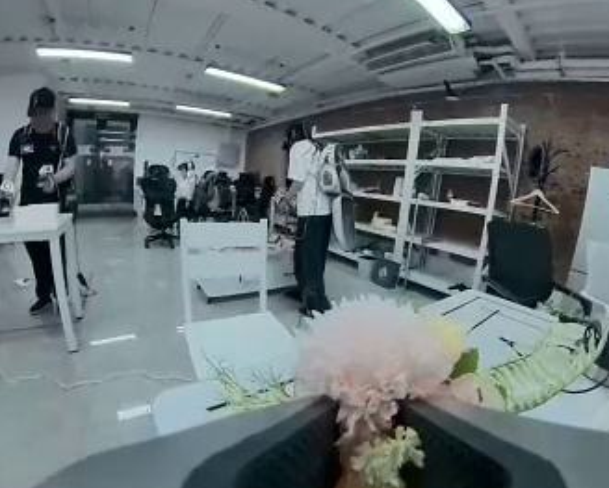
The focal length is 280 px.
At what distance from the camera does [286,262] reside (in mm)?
2624

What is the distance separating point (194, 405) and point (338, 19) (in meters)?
3.457

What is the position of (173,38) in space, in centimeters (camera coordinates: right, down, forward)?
(-180.9, -266.9, 316.3)

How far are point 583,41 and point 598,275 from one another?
2.287 m

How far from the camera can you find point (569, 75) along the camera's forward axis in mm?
1627

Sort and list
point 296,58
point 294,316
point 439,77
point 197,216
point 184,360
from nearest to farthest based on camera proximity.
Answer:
point 184,360
point 294,316
point 439,77
point 296,58
point 197,216

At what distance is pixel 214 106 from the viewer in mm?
5348

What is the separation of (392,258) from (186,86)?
4952 millimetres

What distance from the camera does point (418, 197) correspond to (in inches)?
111.30

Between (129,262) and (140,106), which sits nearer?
(129,262)

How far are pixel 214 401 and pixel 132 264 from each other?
336.5 centimetres

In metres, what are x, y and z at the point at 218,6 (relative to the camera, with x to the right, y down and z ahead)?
(-0.959, -2.364, 2.354)

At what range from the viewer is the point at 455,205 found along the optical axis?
2.405 metres

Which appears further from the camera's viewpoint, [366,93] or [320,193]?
[366,93]

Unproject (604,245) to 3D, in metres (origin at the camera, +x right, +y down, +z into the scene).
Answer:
(1.880, -0.003, 1.166)

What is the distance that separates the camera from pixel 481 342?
1.441 ft

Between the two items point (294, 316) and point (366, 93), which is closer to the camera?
point (294, 316)

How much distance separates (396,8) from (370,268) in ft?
9.019

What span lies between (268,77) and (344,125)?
5.012 feet

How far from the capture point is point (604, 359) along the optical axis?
27.9 cm

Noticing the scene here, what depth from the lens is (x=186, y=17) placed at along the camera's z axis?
2665mm

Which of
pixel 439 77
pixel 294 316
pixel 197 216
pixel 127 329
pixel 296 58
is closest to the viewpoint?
pixel 127 329

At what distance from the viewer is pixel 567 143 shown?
1.881 metres
